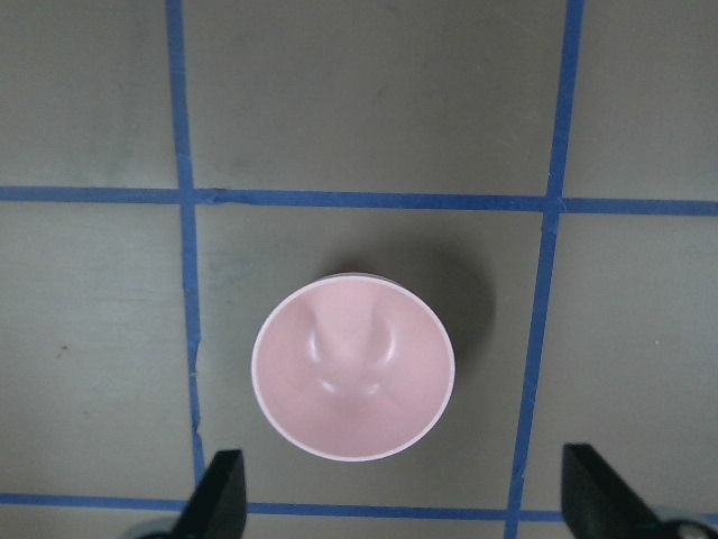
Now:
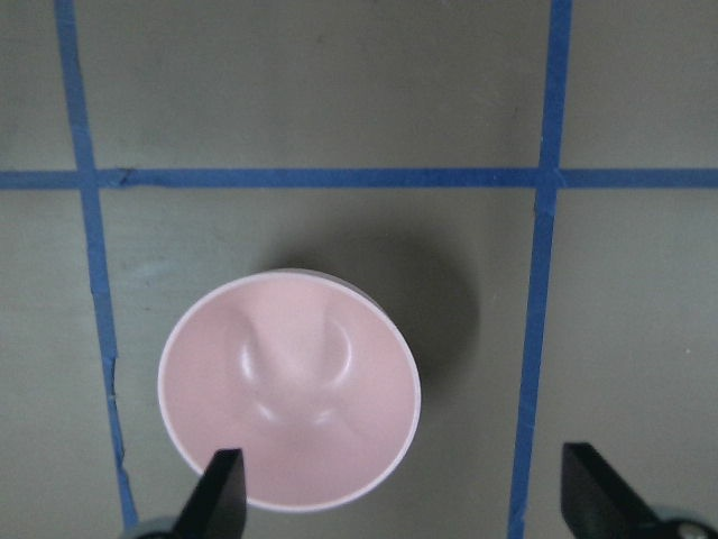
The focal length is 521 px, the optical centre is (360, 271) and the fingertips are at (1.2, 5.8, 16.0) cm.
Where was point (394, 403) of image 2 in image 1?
[431, 379]
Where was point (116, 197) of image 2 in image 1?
[208, 211]
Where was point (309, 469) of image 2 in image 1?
[359, 430]
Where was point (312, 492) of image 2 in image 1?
[363, 447]
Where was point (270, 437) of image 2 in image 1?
[327, 405]
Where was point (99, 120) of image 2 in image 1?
[199, 150]
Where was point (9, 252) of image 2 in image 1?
[117, 253]
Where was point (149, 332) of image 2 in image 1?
[229, 321]
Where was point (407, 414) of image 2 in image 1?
[442, 388]
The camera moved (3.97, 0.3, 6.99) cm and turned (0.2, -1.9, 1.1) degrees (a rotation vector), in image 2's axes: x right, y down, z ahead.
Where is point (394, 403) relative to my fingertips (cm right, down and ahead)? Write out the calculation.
Same point in image 1: (431, 379)
Lens distortion: small
Corrected for the turn = (431, 379) rotated by (-0.2, 1.9, -1.1) degrees = (451, 380)
Parallax in x = 451 − 394 = 57 px
Pixels from centre = 451 − 360 = 91 px
Depth = (focal length × move right − pixels from centre × move ahead) ÷ parallax = (521 × 3.97 − 91 × 6.99) ÷ 57 = (2068.37 − 636.09) ÷ 57 = 1432.28 ÷ 57 = 25.1 cm
Right of the camera = (x − centre x) × depth ÷ focal length = (394 − 360) × 25.1 ÷ 521 = 1.6 cm
Down from the camera = (y − centre y) × depth ÷ focal length = (403 − 271) × 25.1 ÷ 521 = 6.4 cm
Offset = (right, down, depth) − fingertips = (1.6, 6.4, 25.1) − (1.2, 5.8, 16.0) = (0.4, 0.6, 9.1) cm
Between the fingers? no
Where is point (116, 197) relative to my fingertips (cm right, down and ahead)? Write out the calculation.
Same point in image 1: (208, 211)
Lens distortion: small
Corrected for the turn = (208, 211) rotated by (-0.2, 1.9, -1.1) degrees = (226, 216)
Parallax in x = 226 − 116 = 110 px
Pixels from centre = 226 − 360 = -134 px
Depth = (focal length × move right − pixels from centre × move ahead) ÷ parallax = (521 × 3.97 − (-134) × 6.99) ÷ 110 = (2068.37 − (-936.66)) ÷ 110 = 3005.03 ÷ 110 = 27.3 cm
Right of the camera = (x − centre x) × depth ÷ focal length = (116 − 360) × 27.3 ÷ 521 = -12.8 cm
Down from the camera = (y − centre y) × depth ÷ focal length = (197 − 271) × 27.3 ÷ 521 = -3.9 cm
Offset = (right, down, depth) − fingertips = (-12.8, -3.9, 27.3) − (1.2, 5.8, 16.0) = (-14.0, -9.7, 11.3) cm
Between the fingers? no
